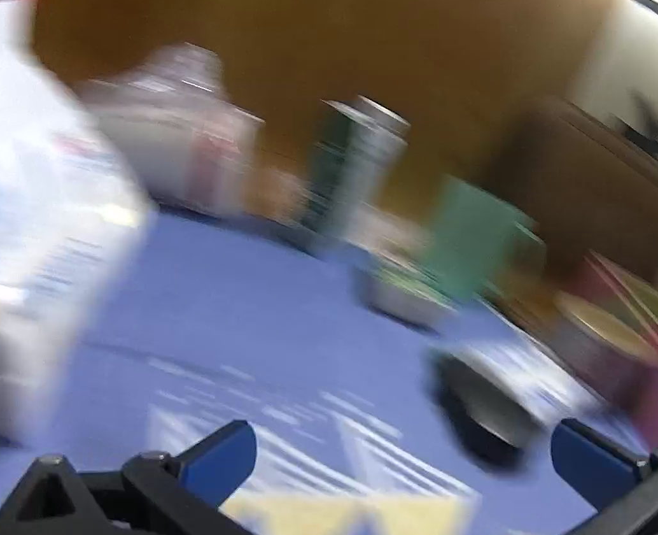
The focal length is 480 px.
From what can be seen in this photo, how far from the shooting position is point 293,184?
0.453m

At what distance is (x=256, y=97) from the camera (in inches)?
16.82

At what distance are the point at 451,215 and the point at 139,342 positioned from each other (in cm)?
30.4

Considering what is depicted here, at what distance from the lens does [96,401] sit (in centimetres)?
15.9

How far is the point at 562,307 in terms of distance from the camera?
337mm

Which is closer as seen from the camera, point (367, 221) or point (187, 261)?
point (187, 261)

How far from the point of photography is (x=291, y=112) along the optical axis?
1.441 feet

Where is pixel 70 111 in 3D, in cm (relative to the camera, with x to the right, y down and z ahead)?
(-12.7, -7.6, 19.6)

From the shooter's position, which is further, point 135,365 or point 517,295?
point 517,295

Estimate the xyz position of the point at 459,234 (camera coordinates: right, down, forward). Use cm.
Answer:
(11.6, -3.0, 41.3)

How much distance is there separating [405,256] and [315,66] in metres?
0.205

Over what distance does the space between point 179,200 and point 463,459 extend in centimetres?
26.6

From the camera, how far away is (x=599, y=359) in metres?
0.295

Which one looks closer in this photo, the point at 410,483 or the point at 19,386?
the point at 19,386

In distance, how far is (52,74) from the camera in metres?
0.375

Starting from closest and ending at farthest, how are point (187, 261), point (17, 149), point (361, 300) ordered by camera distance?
1. point (17, 149)
2. point (187, 261)
3. point (361, 300)

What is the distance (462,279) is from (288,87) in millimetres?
243

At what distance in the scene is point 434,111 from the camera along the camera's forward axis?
460mm

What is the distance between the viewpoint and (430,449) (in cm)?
20.4

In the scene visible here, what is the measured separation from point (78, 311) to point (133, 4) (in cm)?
35.0

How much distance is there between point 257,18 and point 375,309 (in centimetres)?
28.7

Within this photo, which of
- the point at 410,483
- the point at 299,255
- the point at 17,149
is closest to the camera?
the point at 17,149

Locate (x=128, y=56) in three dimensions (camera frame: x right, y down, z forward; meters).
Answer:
(-0.195, -0.198, 0.387)
